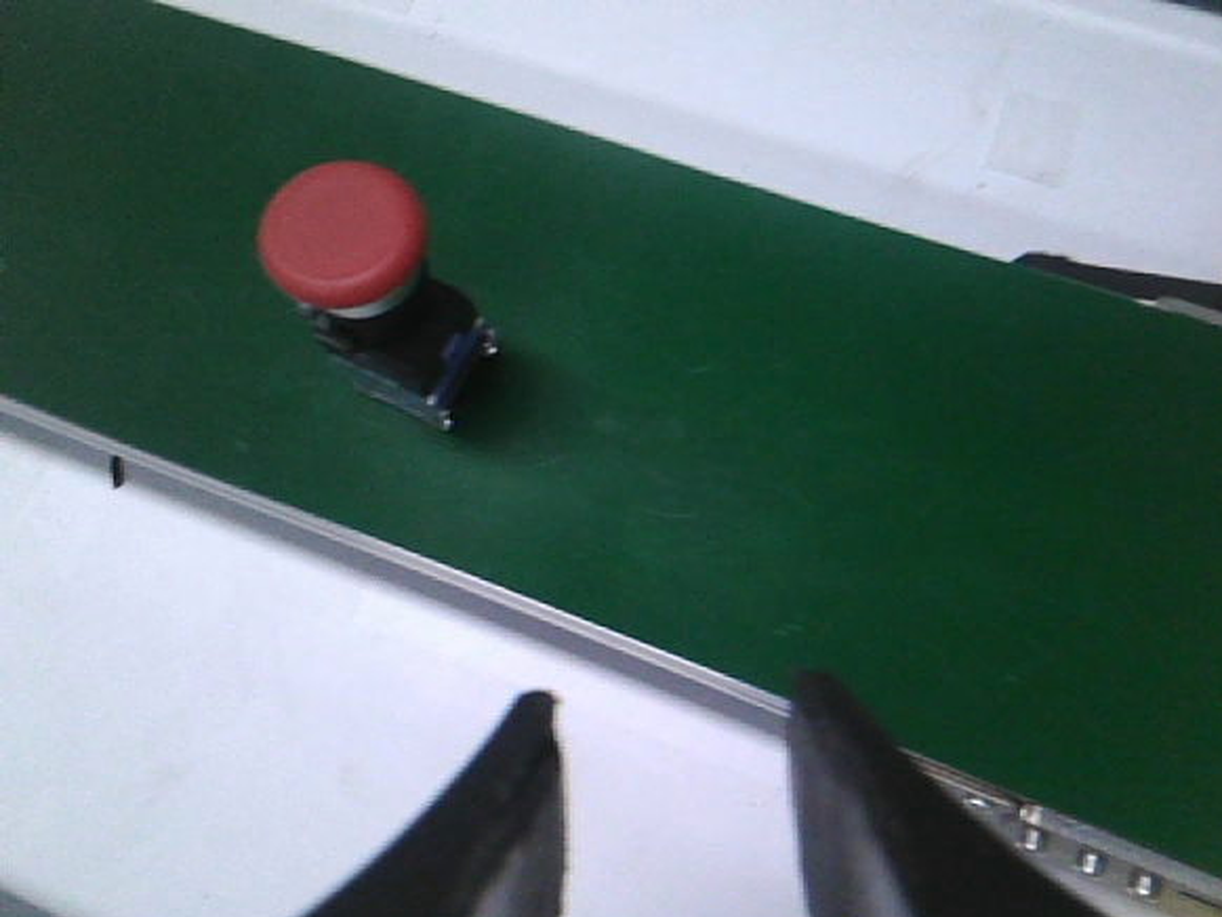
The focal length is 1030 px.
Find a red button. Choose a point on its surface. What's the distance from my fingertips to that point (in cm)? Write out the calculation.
Where the fingertips would meet: at (693, 764), depth ≈ 11.7 cm
Red button: at (343, 230), depth ≈ 22.7 cm
Ahead = object depth − fingertip depth = 22.7 − 11.7 = 11.0 cm
Right of the fingertips ≈ -7.4 cm
Down from the fingertips ≈ -8.7 cm
Distance = √(ahead² + right² + down²) = √(11.0² + (-7.4)² + (-8.7)²) = 15.9 cm
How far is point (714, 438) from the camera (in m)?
0.295
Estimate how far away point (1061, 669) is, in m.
0.270
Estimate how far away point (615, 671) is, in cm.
34.7
